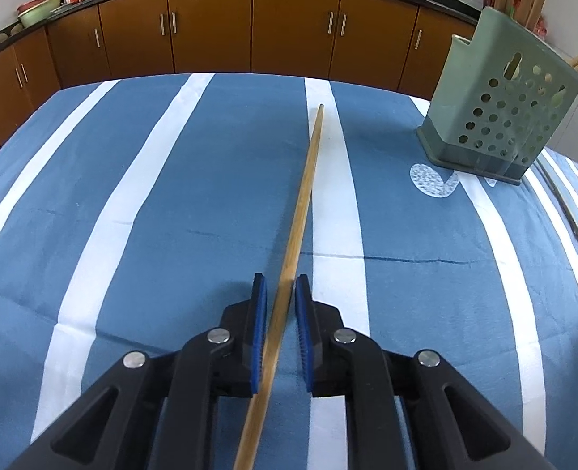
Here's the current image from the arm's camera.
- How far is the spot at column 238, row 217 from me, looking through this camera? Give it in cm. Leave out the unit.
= 15.5
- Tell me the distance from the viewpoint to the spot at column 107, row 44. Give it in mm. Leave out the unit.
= 884
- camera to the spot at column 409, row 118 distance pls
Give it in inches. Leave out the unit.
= 9.8
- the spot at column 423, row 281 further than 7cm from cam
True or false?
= True.
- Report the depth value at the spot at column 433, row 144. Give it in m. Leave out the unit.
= 0.208
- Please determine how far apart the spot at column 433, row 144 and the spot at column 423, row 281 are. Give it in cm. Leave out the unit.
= 13.4
